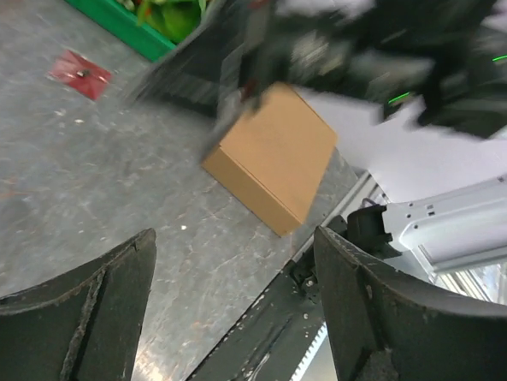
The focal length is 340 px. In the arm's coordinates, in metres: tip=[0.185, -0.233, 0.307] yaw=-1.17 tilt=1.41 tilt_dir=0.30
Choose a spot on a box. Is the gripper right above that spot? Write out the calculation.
Box: pixel (270, 159)
Going straight down, the gripper lands at: (92, 325)
Offset right in the picture ≈ 0.210 m
Offset up in the picture ≈ 0.263 m
Picture right, in the arm's axes = (cos(yaw), sin(yaw)) = (cos(-1.17), sin(-1.17)) = (0.390, -0.921)
Picture up, in the arm's axes = (-sin(yaw), cos(yaw)) = (0.921, 0.390)
Move = offset right × picture right + offset up × picture up = 0.210 × (0.390, -0.921) + 0.263 × (0.921, 0.390) = (0.324, -0.091) m
Goal = tip + move = (0.185, -0.233) + (0.324, -0.091) = (0.509, -0.324) m
Distance to move = √(0.324² + (-0.091)²) = 0.337 m
Lined up (within 0.02 m)? 0.337 ≥ 0.02, so no
